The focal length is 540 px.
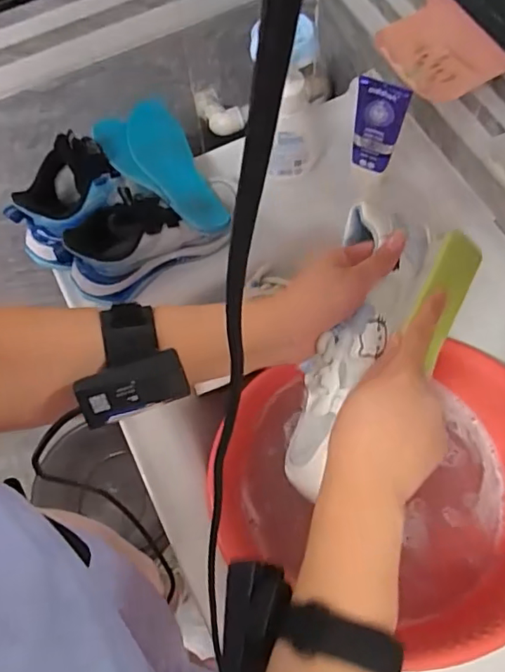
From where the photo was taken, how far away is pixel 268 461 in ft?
1.991

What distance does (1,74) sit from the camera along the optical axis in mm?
733

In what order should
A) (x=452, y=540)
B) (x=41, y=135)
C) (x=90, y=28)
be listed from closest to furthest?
(x=452, y=540) → (x=90, y=28) → (x=41, y=135)

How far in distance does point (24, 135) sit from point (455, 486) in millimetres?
748

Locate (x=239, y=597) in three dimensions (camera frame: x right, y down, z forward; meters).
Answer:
(-0.007, 0.160, 0.311)

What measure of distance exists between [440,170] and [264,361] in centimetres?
43.6

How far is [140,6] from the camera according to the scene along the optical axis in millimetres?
740

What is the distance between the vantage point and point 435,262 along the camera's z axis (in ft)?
1.390

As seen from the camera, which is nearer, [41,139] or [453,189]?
[453,189]

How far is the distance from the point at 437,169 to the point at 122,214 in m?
0.395

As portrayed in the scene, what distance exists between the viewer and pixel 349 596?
0.279 metres

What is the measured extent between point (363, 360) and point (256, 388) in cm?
23.7

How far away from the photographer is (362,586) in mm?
282

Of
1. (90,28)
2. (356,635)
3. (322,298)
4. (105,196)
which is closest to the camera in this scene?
(356,635)

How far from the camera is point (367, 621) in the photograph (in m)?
0.271

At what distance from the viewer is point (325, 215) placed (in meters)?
0.757

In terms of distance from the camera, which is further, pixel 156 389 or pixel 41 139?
pixel 41 139

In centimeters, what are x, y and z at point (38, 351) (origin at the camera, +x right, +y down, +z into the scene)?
(-13.5, 1.2, 34.3)

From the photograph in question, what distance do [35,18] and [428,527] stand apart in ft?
2.492

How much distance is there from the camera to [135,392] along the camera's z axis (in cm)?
33.5

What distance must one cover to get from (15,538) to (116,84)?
0.704m

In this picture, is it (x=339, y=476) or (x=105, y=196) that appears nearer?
(x=339, y=476)

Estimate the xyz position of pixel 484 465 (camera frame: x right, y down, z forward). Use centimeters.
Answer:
(27.0, 15.2, 60.3)
